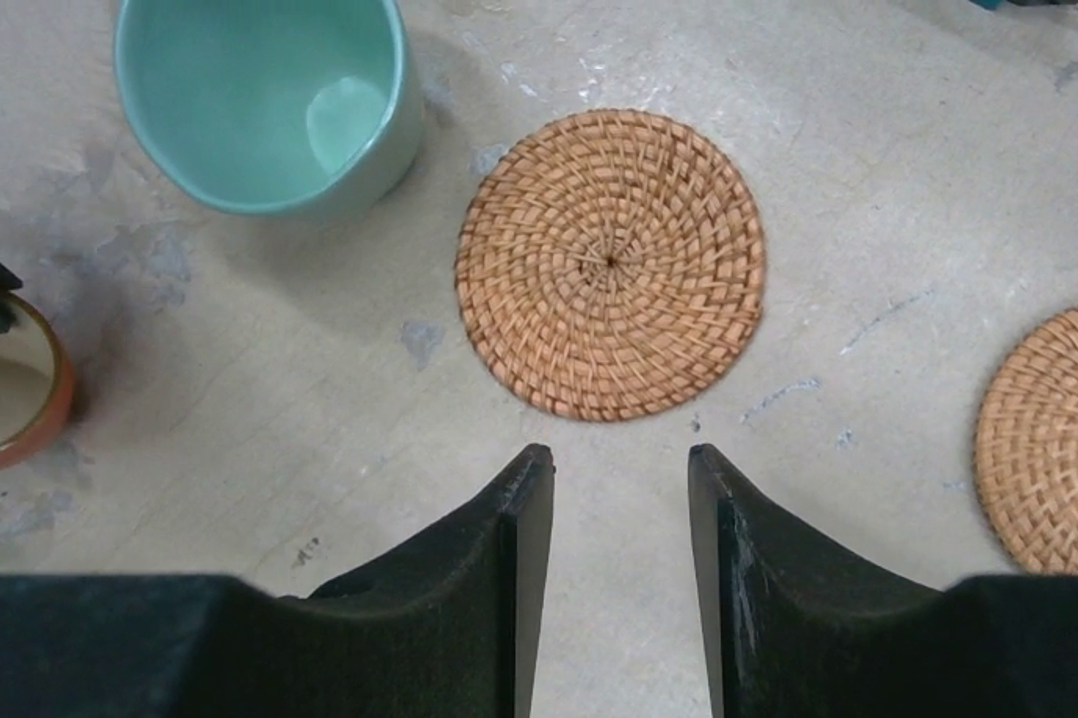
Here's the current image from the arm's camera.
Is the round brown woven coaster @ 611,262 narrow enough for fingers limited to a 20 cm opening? yes
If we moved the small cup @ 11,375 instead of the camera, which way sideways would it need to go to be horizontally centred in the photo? right
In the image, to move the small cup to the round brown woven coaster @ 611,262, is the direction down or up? up
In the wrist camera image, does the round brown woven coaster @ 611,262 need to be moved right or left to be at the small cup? left
